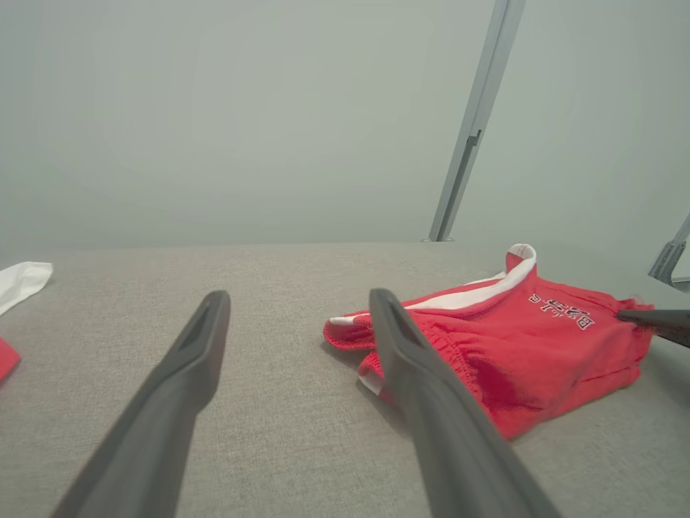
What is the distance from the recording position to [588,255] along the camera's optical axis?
1.992 ft

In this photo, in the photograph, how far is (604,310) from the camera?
374 millimetres

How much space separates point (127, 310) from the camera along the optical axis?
0.271 meters

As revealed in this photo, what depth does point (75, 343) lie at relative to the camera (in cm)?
22.7

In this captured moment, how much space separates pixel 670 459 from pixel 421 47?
0.694 metres

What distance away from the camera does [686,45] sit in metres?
0.860

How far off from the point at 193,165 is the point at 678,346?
0.721 metres

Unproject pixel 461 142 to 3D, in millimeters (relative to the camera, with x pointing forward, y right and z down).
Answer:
(812, 252, -255)

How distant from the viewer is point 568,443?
235 millimetres

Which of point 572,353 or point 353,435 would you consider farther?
point 572,353

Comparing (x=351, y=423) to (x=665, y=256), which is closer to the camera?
(x=351, y=423)

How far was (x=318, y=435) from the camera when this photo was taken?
20.4 cm

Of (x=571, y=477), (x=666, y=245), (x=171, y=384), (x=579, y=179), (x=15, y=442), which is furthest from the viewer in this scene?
(x=666, y=245)

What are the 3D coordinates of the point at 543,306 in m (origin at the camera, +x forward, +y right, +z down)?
(0.368, 0.195, 0.047)

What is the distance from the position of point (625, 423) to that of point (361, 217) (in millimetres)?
609

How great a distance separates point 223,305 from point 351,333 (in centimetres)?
17.6

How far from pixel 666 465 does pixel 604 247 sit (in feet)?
3.440

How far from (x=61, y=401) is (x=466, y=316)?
1.021 feet

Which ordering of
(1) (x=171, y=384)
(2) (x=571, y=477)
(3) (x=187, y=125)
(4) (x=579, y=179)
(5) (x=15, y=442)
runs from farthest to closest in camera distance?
(4) (x=579, y=179), (3) (x=187, y=125), (2) (x=571, y=477), (5) (x=15, y=442), (1) (x=171, y=384)

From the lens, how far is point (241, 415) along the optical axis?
0.204 meters

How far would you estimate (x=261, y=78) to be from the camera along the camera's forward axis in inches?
24.10

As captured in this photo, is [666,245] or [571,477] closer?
[571,477]

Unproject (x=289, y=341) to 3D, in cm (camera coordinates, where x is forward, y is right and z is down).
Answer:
(27.0, -4.4, 6.4)
